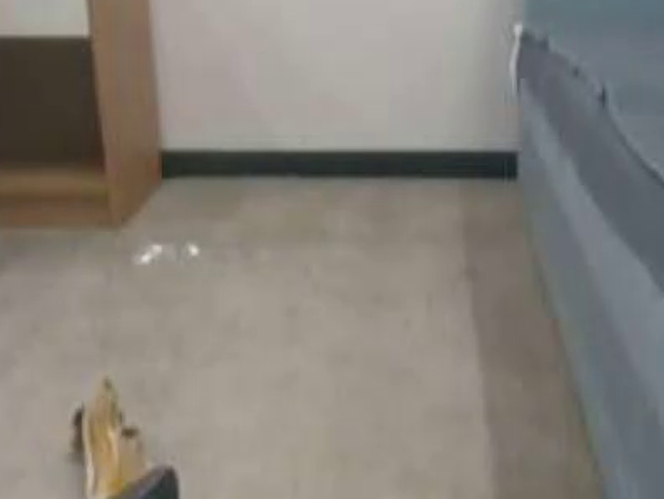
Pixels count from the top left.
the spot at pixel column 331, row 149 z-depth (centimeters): 194.8
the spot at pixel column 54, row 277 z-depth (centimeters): 147.9
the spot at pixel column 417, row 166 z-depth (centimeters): 193.5
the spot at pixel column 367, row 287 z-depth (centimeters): 138.6
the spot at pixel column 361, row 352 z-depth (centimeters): 118.1
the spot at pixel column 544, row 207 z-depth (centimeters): 115.1
